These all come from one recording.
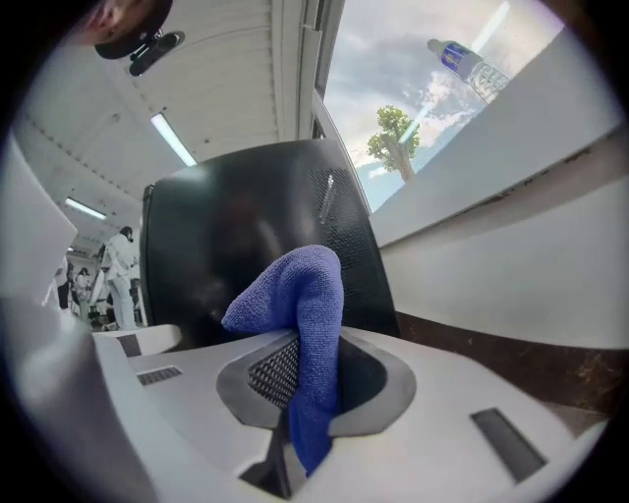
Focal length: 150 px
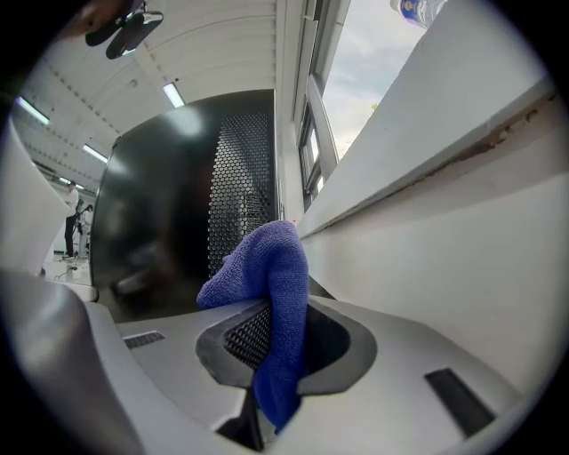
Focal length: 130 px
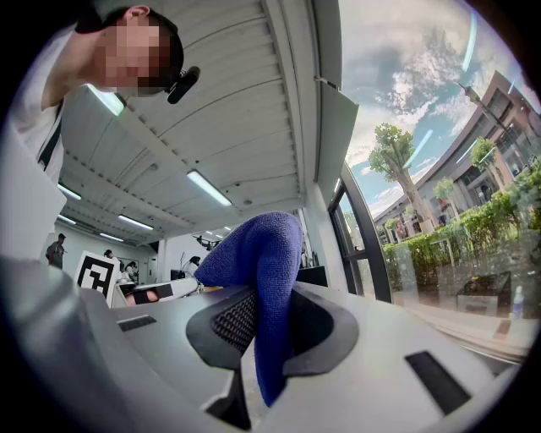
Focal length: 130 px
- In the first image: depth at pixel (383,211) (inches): 14
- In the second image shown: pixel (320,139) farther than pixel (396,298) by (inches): 35
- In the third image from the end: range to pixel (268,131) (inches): 88
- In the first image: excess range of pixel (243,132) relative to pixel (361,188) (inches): 39
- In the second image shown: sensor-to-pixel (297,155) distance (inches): 82
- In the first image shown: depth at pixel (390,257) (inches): 16
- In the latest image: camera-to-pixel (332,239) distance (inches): 79
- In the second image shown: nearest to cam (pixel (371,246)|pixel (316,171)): pixel (371,246)
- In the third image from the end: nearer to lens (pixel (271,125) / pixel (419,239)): pixel (419,239)
